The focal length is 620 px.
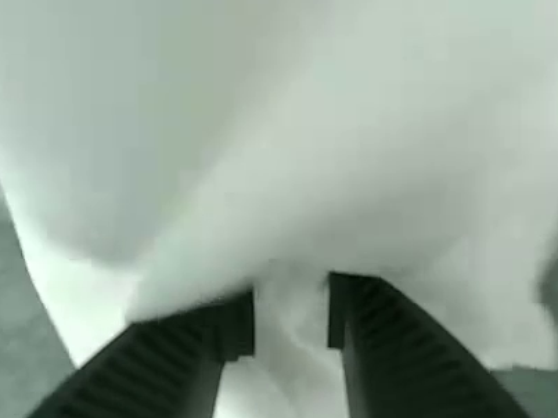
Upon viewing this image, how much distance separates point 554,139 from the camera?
0.142 m

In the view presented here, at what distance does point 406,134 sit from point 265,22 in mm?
42

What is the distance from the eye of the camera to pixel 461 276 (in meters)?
0.152

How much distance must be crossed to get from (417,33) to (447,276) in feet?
0.190

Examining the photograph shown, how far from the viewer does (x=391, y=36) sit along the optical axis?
5.59 inches

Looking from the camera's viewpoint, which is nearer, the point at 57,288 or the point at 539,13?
the point at 539,13

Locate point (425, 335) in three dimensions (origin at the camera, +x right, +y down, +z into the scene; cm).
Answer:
(2.7, 2.3, 11.5)

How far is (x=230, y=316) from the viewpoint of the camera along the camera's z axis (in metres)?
0.130

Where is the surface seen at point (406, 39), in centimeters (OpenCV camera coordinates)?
(2.9, -3.9, 14.1)

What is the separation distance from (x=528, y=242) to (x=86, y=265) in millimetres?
111

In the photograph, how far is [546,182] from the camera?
145 mm

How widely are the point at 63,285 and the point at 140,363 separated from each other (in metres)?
0.065

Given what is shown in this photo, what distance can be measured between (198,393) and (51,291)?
0.237 feet

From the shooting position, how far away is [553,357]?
15.4 centimetres

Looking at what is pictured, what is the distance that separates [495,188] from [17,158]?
118 mm

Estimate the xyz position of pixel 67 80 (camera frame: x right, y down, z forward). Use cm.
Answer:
(-5.2, -3.2, 15.3)

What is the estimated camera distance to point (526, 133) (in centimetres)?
14.3

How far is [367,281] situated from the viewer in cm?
13.6

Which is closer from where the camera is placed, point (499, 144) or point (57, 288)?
point (499, 144)

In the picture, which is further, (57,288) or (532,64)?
(57,288)

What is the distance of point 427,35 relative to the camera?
14.1 centimetres
